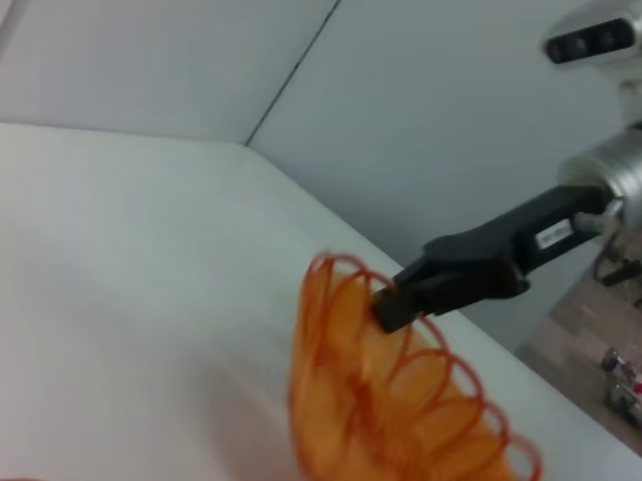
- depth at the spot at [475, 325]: 90.9 cm
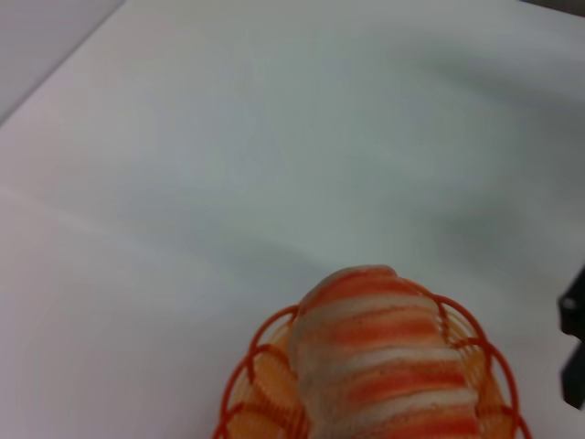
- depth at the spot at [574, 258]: 37.2 cm
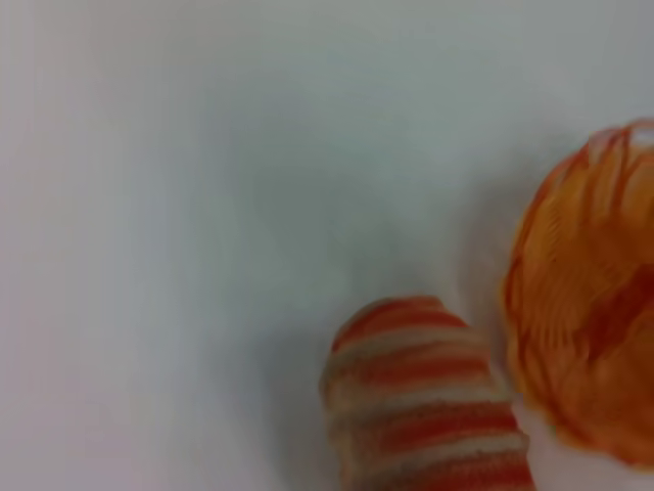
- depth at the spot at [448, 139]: 35.1 cm
